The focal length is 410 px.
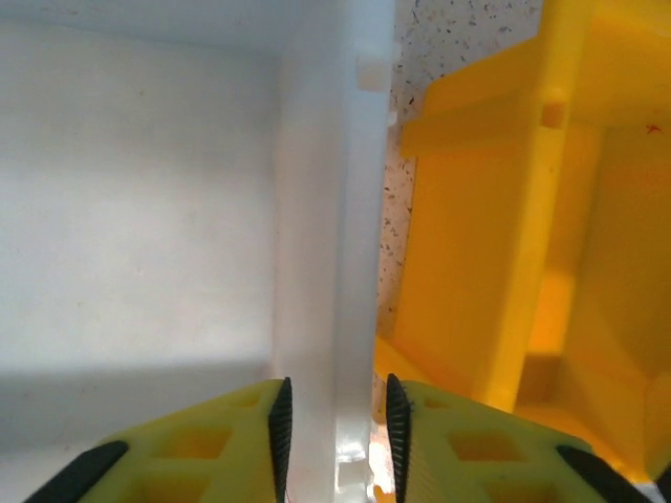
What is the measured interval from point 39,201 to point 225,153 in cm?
6.3

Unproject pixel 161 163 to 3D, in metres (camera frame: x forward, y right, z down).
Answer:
(0.144, -0.062, -0.031)

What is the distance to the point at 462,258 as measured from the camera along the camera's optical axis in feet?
0.423

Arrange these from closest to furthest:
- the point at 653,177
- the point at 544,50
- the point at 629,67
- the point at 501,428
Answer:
the point at 501,428, the point at 544,50, the point at 629,67, the point at 653,177

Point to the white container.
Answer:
(315,210)

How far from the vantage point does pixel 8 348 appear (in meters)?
0.138

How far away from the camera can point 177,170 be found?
5.75 inches

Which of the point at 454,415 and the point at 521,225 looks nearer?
the point at 454,415

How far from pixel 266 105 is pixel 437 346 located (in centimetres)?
10.6

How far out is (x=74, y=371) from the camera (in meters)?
0.146

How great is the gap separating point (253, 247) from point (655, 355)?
6.73 inches

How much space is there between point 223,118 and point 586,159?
16.9 cm

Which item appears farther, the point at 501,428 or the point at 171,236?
the point at 171,236

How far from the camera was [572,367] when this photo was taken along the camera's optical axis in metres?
0.203

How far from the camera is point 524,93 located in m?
0.105

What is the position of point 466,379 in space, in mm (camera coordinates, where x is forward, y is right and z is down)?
(115, 37, 37)

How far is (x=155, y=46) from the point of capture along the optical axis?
0.137m

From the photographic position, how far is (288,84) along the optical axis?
148 millimetres
